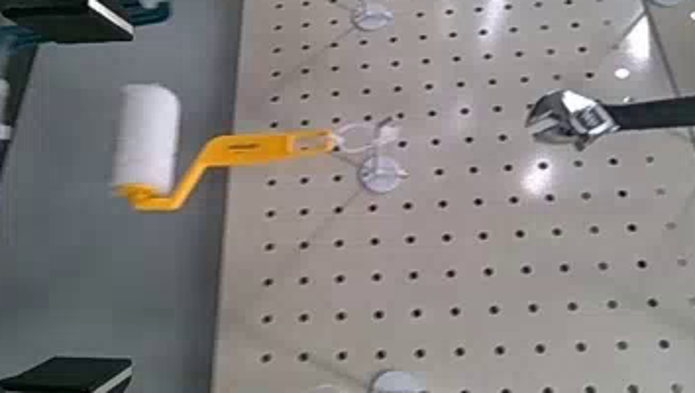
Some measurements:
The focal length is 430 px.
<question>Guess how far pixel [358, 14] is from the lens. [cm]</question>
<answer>43.2 cm, roughly.</answer>
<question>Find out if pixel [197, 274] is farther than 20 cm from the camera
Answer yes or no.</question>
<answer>yes</answer>
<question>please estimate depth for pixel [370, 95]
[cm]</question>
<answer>I'd estimate 39.7 cm.</answer>
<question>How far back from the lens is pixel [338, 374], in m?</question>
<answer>I'd say 0.311 m.</answer>
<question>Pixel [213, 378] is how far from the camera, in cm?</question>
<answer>I'd estimate 34.3 cm.</answer>
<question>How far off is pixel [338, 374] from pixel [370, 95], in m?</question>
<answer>About 0.243 m apart.</answer>
